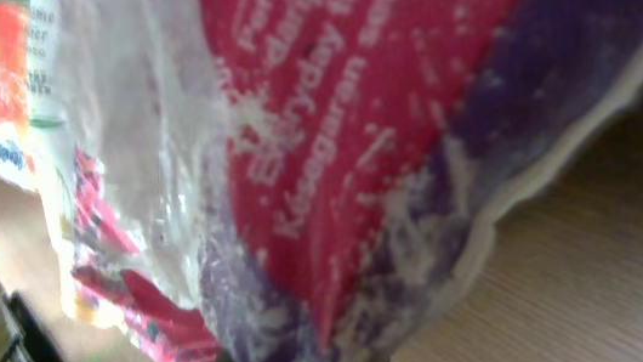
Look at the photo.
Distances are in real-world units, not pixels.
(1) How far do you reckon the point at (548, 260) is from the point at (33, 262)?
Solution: 50.7 centimeters
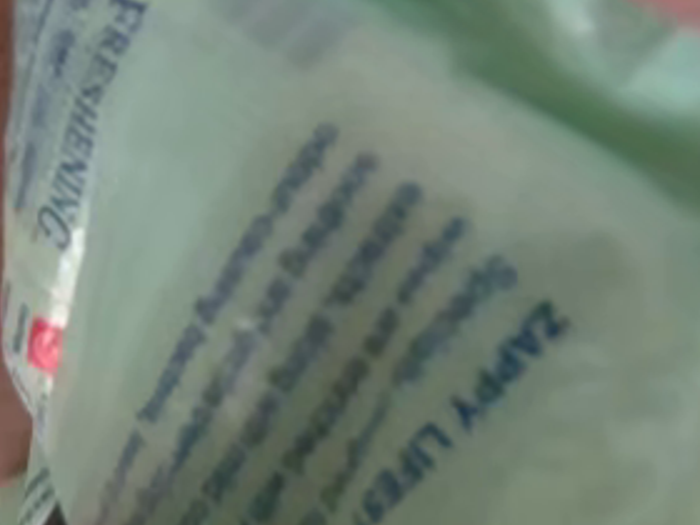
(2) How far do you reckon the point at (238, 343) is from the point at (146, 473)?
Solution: 1.2 centimeters
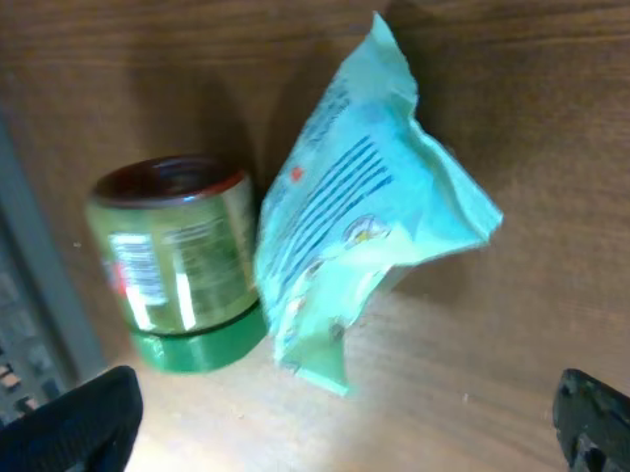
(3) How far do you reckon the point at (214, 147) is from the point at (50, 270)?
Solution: 28.0 centimeters
